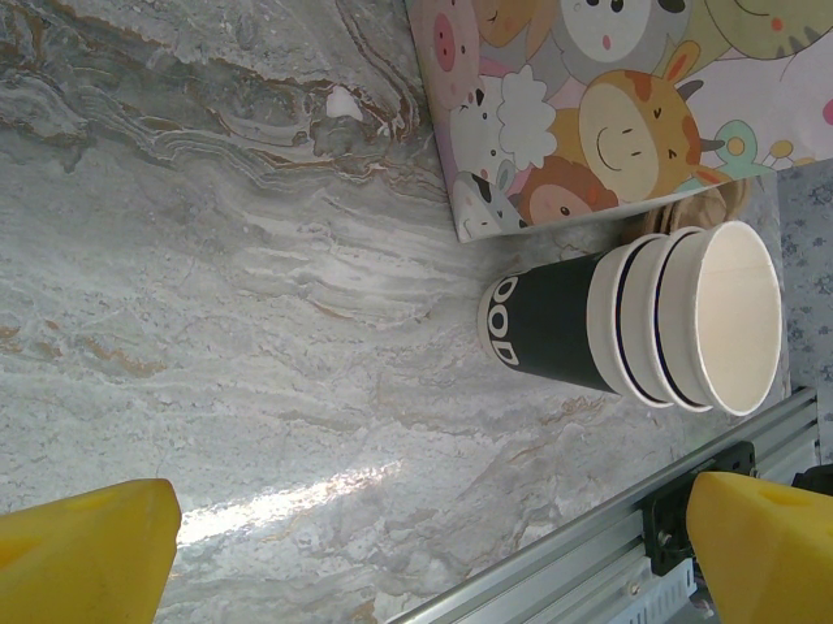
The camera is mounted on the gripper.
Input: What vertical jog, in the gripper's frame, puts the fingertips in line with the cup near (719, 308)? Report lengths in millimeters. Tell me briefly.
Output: You'd move 30 millimeters down.
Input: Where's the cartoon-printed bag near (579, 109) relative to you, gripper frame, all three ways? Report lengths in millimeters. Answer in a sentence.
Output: Reaching the cartoon-printed bag near (579, 109) means the fingers travel 62 millimeters to the right, 57 millimeters up and 159 millimeters forward.
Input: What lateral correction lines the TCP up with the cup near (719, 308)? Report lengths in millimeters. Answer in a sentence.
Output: The sideways correction needed to align the end effector with the cup near (719, 308) is 137 millimeters to the right.
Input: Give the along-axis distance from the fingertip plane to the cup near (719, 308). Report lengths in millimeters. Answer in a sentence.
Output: The fingertips would draw even with the cup near (719, 308) after a forward move of 151 millimeters.
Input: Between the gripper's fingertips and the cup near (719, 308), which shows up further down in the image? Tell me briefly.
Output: In the image, the gripper's fingertips appear further down.
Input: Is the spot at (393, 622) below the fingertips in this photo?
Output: Yes.
